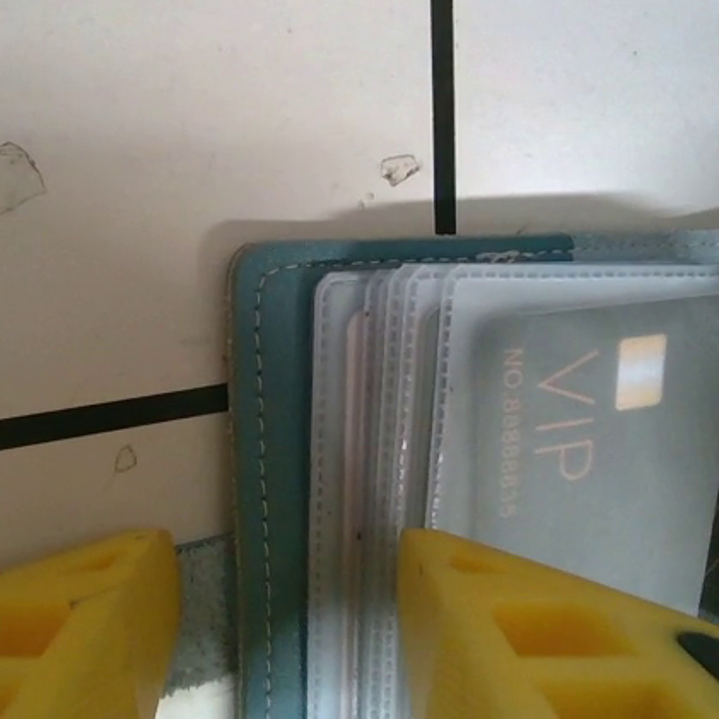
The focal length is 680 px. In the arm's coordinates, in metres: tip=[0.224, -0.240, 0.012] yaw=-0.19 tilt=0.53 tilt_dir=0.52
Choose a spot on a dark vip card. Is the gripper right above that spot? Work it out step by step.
Dark vip card: pixel (607, 403)
Going straight down, the gripper lands at: (281, 559)
Offset right in the image ≈ 0.048 m
Offset up in the image ≈ 0.019 m
Image right, in the arm's axes = (cos(yaw), sin(yaw)) = (cos(-0.19), sin(-0.19)) = (0.982, -0.189)
Image up, in the arm's axes = (-sin(yaw), cos(yaw)) = (0.189, 0.982)
Move = offset right * image right + offset up * image up = 0.048 * (0.982, -0.189) + 0.019 * (0.189, 0.982) = (0.051, 0.010) m
New position = tip + move = (0.224, -0.240) + (0.051, 0.010) = (0.275, -0.230) m
Distance to move = sqrt(0.051^2 + 0.010^2) = 0.052 m
Lined up (within 0.02 m)? 0.052 >= 0.02, so no
